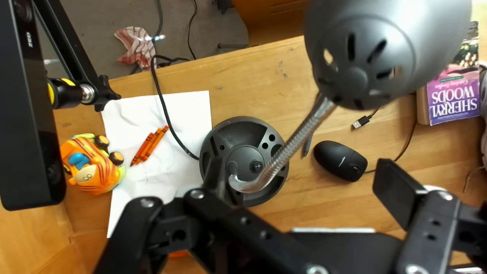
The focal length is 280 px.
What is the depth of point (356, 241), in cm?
9.1
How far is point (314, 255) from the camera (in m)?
0.074
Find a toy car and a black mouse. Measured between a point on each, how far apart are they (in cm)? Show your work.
Toy car: at (93, 163), depth ≈ 51.0 cm
Black mouse: at (340, 160), depth ≈ 52.7 cm
Gap across the image ≈ 45.8 cm
Depth gap = 52.7 - 51.0 = 1.7 cm
Total distance = √(gap across the image² + depth gap²) = √(45.8² + 1.7²) = 45.8 cm
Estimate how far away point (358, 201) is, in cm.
57.0
